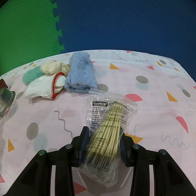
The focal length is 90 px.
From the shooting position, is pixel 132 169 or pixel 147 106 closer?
pixel 132 169

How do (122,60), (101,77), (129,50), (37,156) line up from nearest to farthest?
(37,156) < (101,77) < (122,60) < (129,50)

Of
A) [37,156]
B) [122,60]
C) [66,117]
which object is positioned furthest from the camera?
[122,60]

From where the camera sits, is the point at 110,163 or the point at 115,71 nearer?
the point at 110,163

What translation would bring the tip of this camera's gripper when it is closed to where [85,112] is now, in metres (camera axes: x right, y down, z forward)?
(-0.027, -0.022, 0.022)

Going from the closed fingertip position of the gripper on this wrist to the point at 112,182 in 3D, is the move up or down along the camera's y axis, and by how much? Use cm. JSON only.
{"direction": "down", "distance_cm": 4.5}

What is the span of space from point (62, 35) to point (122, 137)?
1.428 feet

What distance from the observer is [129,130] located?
0.120 metres

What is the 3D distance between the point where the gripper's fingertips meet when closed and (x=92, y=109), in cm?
3.2

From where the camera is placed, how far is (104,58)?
0.290 metres

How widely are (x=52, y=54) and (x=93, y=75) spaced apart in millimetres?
336

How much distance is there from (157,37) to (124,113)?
0.391 meters

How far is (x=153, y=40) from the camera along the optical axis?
29.1 centimetres

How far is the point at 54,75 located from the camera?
170 millimetres

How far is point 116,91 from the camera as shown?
176 millimetres

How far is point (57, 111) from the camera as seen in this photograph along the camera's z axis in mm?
152

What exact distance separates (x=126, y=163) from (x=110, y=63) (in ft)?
0.838

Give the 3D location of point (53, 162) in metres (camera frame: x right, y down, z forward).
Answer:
(-0.039, 0.055, 0.059)

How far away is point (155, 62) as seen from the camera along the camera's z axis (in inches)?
10.90

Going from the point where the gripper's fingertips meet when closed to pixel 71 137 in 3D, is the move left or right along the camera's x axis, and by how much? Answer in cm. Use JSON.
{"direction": "left", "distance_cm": 4.5}

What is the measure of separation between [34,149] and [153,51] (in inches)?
19.86

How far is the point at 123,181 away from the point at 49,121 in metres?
0.143

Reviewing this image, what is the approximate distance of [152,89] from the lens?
177mm

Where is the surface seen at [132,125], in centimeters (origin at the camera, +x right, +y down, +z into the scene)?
(5.0, 4.0, 12.5)

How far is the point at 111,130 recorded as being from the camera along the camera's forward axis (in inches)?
3.77

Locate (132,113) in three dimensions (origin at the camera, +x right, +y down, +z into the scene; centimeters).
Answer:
(5.5, 2.4, 13.9)

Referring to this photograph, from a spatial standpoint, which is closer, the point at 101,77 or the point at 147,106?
the point at 147,106
